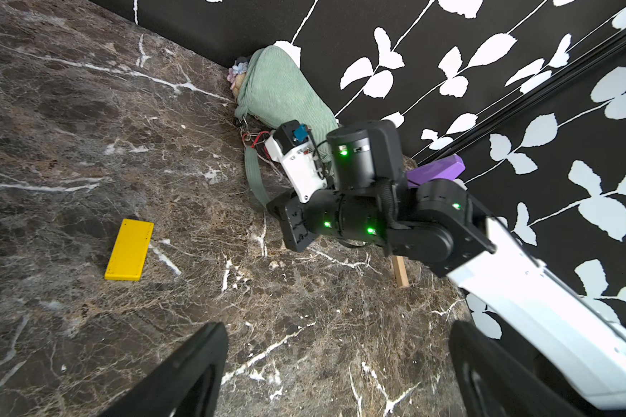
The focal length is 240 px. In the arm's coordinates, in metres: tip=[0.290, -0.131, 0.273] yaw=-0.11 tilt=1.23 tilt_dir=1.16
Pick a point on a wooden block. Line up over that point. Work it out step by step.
Wooden block: pixel (125, 265)
Going straight down, the gripper lands at: (183, 371)
Error right in the image ≈ -0.088 m
Error up in the image ≈ 0.082 m
Image right, in the arm's axes = (cos(yaw), sin(yaw)) = (cos(-0.11), sin(-0.11)) = (0.994, -0.110)
Image up, in the arm's axes = (-sin(yaw), cos(yaw)) = (0.110, 0.994)
Move = error right × image right + error up × image up = -0.088 × (0.994, -0.110) + 0.082 × (0.110, 0.994) = (-0.078, 0.091) m
Goal = tip + move = (0.290, -0.131) + (-0.078, 0.091) = (0.212, -0.040) m
Length of the move = √((-0.078)² + 0.091²) = 0.120 m
Lined up before the move (within 0.02 m)? 0.120 ≥ 0.02, so no
